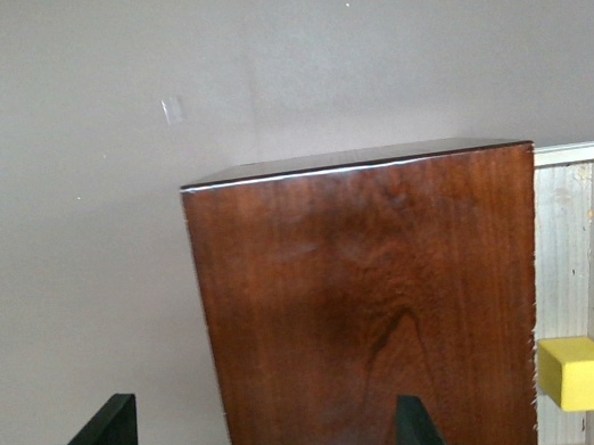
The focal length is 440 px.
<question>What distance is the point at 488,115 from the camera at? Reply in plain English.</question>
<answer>Looks like 505 millimeters.</answer>
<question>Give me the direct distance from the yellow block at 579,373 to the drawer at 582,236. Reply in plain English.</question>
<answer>124 millimeters</answer>
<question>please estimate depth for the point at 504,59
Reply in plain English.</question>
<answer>Its depth is about 493 millimeters.</answer>
